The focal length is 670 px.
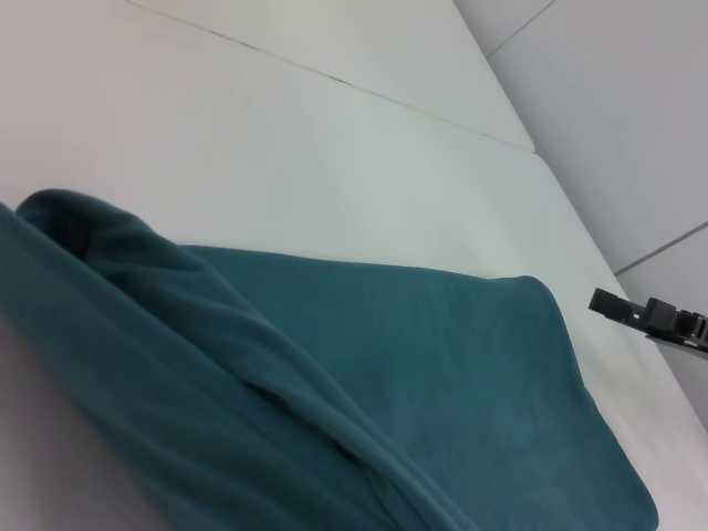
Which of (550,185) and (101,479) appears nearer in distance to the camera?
(101,479)

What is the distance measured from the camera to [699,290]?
0.90 meters

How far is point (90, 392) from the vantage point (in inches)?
10.16

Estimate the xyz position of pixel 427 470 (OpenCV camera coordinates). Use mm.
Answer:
(47, 117, 394)

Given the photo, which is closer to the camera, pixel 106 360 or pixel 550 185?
pixel 106 360

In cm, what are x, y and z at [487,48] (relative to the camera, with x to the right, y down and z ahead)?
(22.1, -34.9, 106.3)

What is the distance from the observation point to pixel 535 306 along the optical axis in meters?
0.61

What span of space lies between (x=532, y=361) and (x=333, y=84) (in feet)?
0.96

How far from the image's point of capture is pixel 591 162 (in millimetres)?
975

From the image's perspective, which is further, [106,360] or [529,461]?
[529,461]

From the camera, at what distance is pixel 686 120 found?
0.90 meters

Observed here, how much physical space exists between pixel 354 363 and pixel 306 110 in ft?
0.76

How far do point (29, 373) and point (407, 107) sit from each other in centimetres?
51.4

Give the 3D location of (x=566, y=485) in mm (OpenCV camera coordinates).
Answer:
(164, 160, 505)

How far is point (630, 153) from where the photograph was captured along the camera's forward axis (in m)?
0.94

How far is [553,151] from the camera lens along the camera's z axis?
1.01m

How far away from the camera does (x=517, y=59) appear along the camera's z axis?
103.6 cm

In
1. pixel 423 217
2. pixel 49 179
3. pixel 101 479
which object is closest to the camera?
pixel 101 479

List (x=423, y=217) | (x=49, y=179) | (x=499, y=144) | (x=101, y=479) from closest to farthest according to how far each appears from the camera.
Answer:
(x=101, y=479) < (x=49, y=179) < (x=423, y=217) < (x=499, y=144)

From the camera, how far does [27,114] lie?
12.78 inches

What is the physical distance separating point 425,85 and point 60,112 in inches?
19.87

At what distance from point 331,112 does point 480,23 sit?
2.008ft

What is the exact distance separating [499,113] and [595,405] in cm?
47.4
